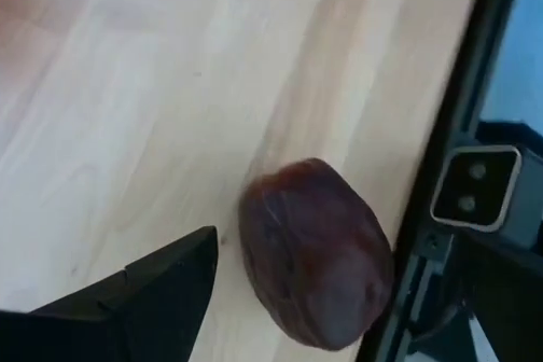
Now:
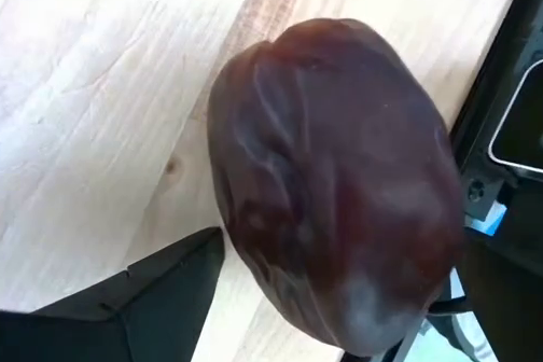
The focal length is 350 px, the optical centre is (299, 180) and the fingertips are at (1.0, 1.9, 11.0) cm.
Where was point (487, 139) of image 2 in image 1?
[429, 206]
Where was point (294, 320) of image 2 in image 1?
[291, 331]
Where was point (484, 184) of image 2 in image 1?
[436, 237]
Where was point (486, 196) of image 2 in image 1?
[440, 245]
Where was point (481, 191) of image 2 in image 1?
[434, 241]
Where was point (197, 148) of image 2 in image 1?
[235, 234]
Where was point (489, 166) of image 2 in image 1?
[434, 223]
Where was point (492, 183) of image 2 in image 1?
[443, 236]
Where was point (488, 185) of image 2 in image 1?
[440, 237]
